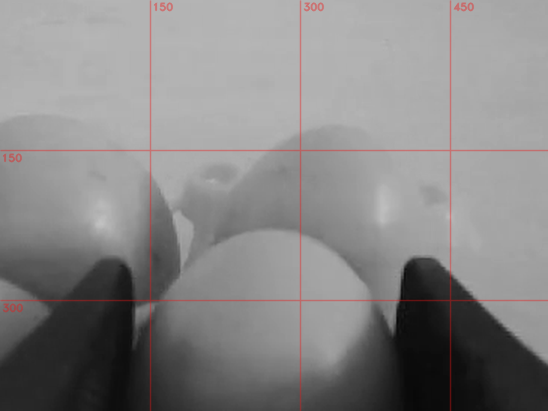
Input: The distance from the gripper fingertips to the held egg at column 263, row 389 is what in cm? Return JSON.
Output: {"value_cm": 2.8}
